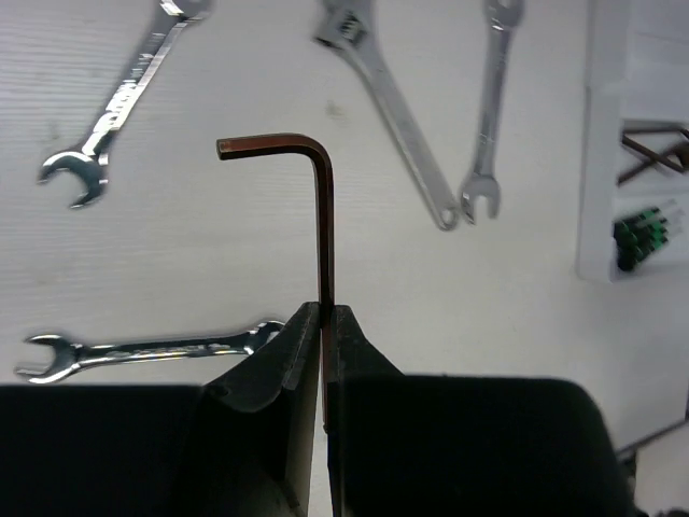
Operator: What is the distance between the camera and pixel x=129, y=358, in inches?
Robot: 11.5 inches
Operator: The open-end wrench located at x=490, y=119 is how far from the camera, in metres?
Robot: 0.400 metres
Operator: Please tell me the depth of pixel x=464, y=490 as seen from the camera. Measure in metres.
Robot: 0.029 metres
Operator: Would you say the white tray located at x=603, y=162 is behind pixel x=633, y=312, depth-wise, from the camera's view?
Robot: No
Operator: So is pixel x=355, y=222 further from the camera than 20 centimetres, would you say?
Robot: Yes
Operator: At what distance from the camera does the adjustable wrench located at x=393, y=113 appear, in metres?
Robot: 0.347 metres
